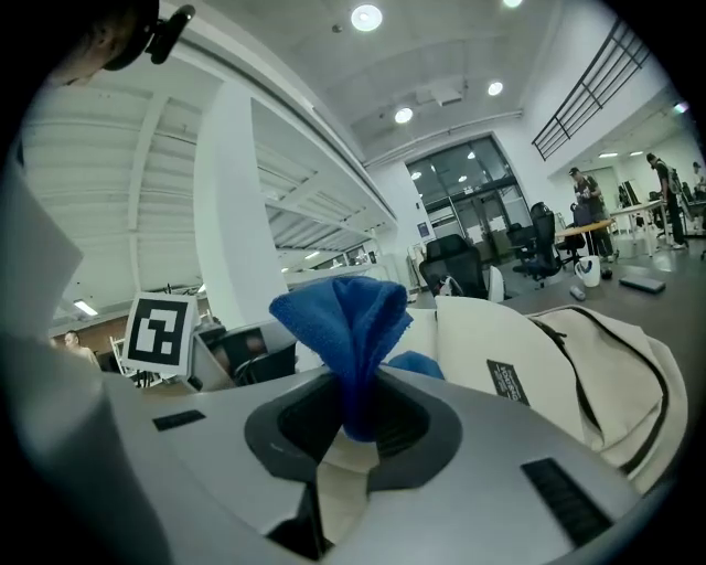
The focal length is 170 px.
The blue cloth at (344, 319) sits 0.10m from the camera.
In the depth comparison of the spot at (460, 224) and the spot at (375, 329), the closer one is the spot at (375, 329).
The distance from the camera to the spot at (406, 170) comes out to 4.86m.
